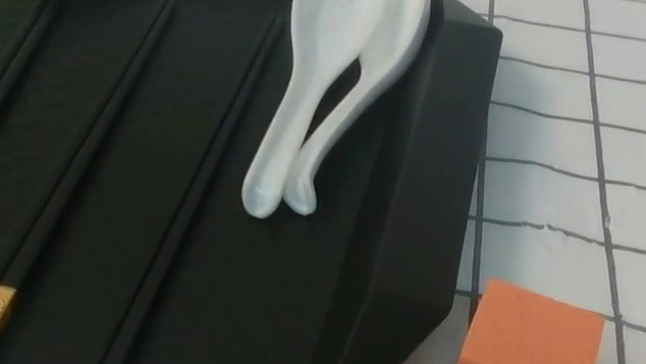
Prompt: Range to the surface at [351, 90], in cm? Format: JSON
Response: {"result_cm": 38.2}

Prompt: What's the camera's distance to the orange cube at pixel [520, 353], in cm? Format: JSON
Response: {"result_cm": 26.2}

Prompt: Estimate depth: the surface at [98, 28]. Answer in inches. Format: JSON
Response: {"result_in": 17.0}

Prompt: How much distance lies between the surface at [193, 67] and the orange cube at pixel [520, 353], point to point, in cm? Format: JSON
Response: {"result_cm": 21.3}

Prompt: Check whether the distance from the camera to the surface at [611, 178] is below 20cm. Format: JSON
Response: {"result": false}

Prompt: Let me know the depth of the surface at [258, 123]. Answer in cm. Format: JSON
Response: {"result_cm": 38.2}

